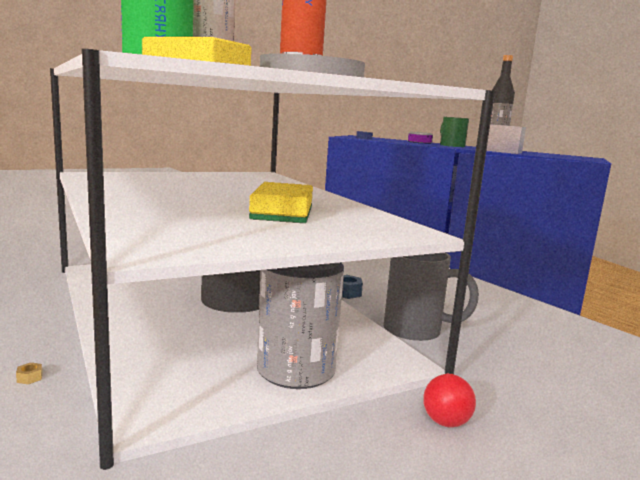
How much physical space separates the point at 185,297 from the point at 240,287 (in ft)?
0.289

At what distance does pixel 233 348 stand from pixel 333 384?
0.380ft

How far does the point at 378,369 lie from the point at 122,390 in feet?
0.765

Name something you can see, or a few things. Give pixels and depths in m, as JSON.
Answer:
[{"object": "mug", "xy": [421, 296], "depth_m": 0.584}, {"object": "can", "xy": [299, 324], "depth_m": 0.443}]

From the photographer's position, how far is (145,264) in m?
0.352

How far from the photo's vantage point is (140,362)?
49.0 cm

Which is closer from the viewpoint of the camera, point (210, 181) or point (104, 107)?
point (210, 181)

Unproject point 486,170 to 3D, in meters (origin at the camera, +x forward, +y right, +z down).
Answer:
(1.487, 0.473, -0.197)

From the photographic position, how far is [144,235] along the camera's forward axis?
42.3cm

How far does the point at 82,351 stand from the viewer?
0.519 metres

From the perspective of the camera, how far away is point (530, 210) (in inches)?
59.67

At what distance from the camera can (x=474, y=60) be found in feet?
14.918

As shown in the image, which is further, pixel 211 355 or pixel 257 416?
pixel 211 355

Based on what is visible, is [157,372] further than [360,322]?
No

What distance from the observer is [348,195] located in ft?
5.947

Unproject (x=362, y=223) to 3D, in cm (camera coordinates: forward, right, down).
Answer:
(52.2, 4.2, -1.6)

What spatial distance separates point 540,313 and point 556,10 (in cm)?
464.8

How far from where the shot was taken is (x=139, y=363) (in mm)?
488
